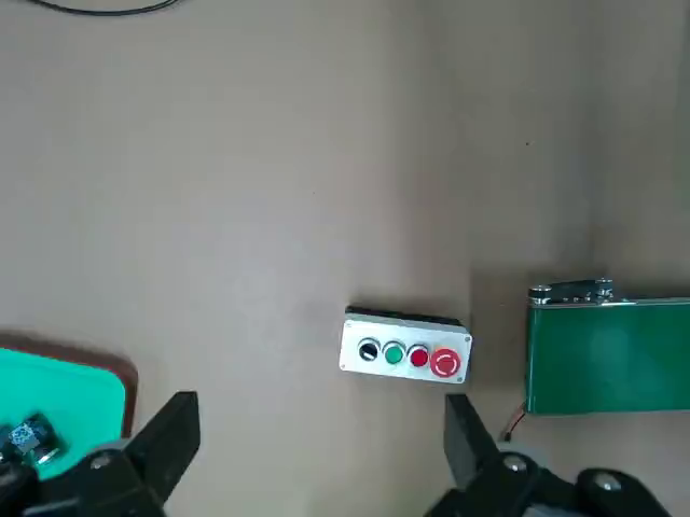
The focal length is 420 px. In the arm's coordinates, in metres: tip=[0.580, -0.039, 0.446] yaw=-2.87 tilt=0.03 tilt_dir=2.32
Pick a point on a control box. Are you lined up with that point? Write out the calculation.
Control box: pixel (386, 344)
Going straight down, the gripper lands at: (342, 253)
Error right in the picture ≈ 0.058 m
Error up in the picture ≈ -0.114 m
Picture right, in the arm's axes = (cos(yaw), sin(yaw)) = (cos(-2.87), sin(-2.87)) = (-0.963, -0.268)
Picture up, in the arm's axes = (-sin(yaw), cos(yaw)) = (0.268, -0.963)
Move = error right × picture right + error up × picture up = 0.058 × (-0.963, -0.268) + (-0.114) × (0.268, -0.963) = (-0.086, 0.094) m
Target = tip + move = (0.580, -0.039) + (-0.086, 0.094) = (0.494, 0.055) m
Distance to move = √((-0.086)² + 0.094²) = 0.127 m
Lined up (within 0.02 m)? 0.127 ≥ 0.02, so no
